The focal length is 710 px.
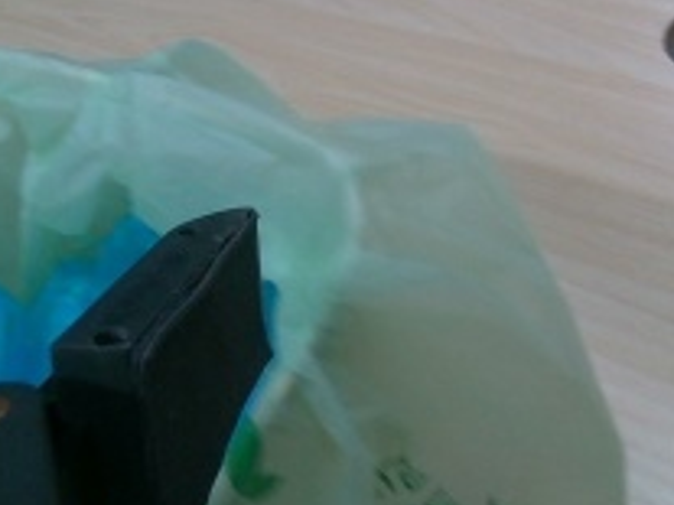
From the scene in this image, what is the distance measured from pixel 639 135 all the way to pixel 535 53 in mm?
74

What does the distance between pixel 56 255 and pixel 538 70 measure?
234mm

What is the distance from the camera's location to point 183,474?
0.245 ft

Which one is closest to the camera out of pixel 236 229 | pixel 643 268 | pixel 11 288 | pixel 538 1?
pixel 236 229

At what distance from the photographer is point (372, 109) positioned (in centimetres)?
35.1

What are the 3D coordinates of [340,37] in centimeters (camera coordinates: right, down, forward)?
(0.3, -11.9, 38.9)

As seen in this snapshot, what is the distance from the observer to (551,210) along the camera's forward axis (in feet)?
0.939

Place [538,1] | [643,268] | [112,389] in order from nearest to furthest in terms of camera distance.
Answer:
[112,389] → [643,268] → [538,1]

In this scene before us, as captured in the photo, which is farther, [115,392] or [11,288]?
[11,288]

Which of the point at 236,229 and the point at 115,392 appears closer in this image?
the point at 115,392

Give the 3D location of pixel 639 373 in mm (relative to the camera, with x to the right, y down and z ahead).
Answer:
(106, 43, 240)

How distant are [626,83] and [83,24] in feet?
1.138

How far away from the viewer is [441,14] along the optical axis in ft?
1.226

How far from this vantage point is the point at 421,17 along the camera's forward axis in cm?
37.8

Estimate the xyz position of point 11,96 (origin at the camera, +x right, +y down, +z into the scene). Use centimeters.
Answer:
(-8.4, -4.1, 19.5)

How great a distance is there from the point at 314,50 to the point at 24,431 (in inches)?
13.80

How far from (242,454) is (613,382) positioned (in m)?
0.187

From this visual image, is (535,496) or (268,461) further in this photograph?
(535,496)

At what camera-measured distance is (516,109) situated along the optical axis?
0.322 metres

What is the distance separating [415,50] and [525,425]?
25.5 cm

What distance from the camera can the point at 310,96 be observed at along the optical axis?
1.215 feet

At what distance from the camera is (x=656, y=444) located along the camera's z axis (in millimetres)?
226

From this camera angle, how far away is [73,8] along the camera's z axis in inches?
19.30
